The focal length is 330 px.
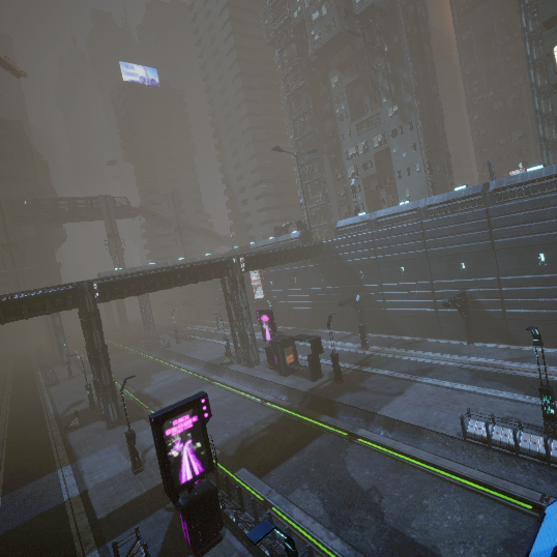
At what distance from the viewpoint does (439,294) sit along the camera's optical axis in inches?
1241

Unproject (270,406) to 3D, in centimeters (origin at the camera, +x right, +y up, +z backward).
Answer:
(-56, -1054, -2795)

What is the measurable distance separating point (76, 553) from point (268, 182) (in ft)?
230

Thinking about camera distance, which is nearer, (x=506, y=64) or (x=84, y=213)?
(x=506, y=64)

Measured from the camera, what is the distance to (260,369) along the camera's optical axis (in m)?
35.1

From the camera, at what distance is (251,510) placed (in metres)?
16.8

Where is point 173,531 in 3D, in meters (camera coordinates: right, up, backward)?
(-4.64, -11.30, -15.58)

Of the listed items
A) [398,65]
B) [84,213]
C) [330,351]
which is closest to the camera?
[330,351]

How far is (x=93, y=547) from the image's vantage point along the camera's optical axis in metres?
15.8

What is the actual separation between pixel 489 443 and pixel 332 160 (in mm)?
49760

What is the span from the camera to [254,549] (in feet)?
43.2

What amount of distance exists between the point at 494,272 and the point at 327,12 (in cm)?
4603

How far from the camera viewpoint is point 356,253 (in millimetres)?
38525

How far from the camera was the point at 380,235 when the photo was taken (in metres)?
35.5

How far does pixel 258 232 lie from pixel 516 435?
67546 mm

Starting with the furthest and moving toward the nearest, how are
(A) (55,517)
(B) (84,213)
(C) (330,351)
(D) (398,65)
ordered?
(B) (84,213) > (D) (398,65) > (C) (330,351) > (A) (55,517)

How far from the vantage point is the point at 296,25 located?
5317 cm

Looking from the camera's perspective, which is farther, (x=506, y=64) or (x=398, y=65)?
(x=506, y=64)

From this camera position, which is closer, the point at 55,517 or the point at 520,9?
the point at 55,517

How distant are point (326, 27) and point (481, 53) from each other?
31477 mm

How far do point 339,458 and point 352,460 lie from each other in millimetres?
837

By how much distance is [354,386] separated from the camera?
1029 inches

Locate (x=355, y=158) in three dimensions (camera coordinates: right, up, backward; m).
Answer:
(12.70, 19.58, -52.75)
